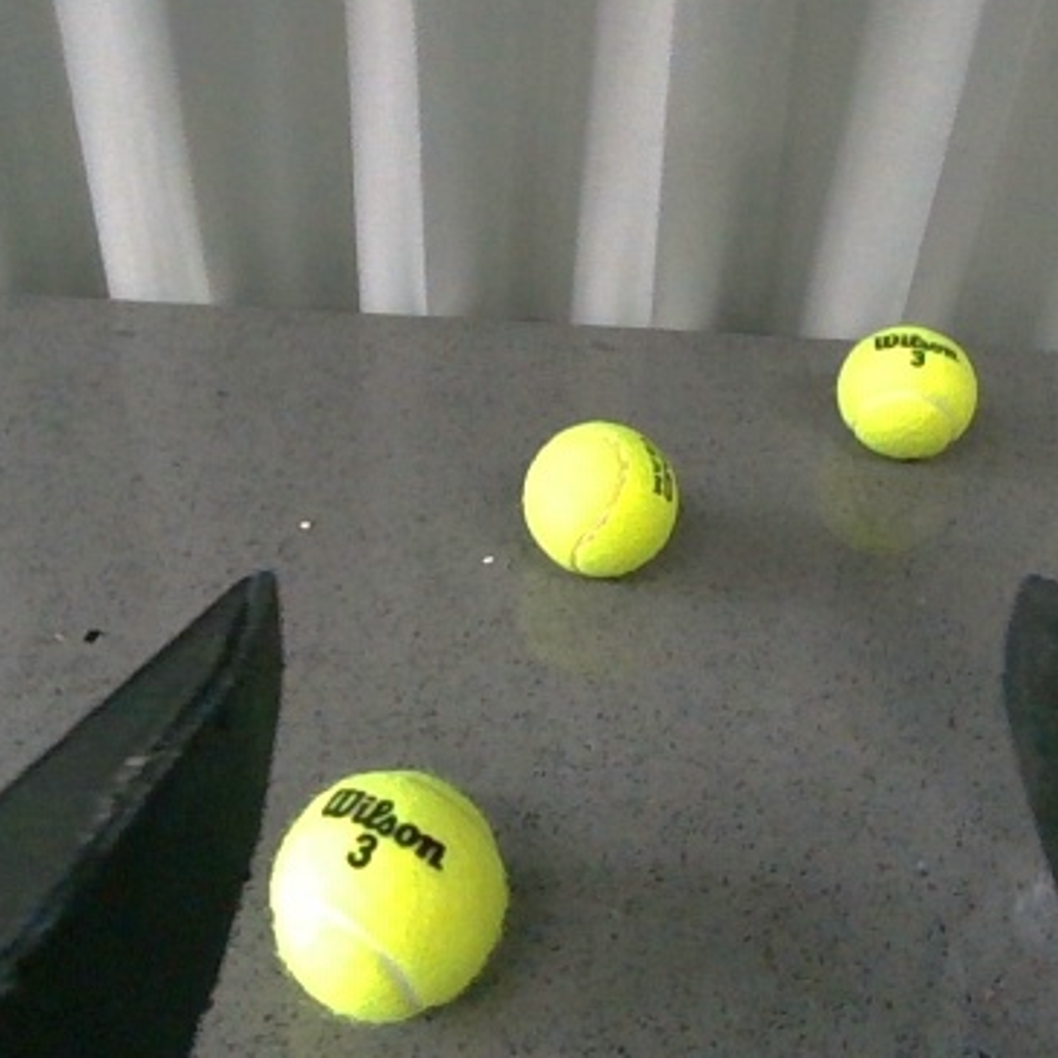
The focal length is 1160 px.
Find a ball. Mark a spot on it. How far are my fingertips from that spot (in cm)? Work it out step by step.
Where the fingertips would meet: at (627, 623), depth ≈ 10.2 cm
Ball: at (389, 882), depth ≈ 31.3 cm
Forward = object depth − fingertip depth = 31.3 − 10.2 = 21.1 cm
Right of the fingertips ≈ -4.6 cm
Down from the fingertips ≈ 11.5 cm
Straight-line distance = √(forward² + right² + down²) = √(21.1² + (-4.6)² + 11.5²) = 24.5 cm
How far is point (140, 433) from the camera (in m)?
0.594
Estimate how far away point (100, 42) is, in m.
0.620
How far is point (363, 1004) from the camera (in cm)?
31.3
